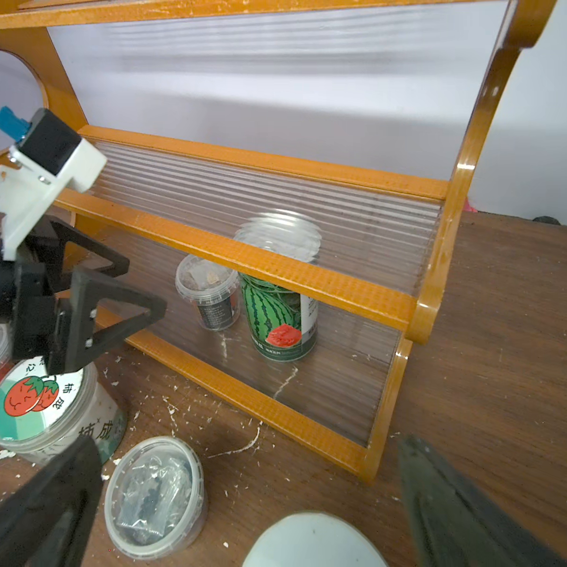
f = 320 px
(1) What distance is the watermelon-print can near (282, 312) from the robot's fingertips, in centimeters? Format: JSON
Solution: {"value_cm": 18}
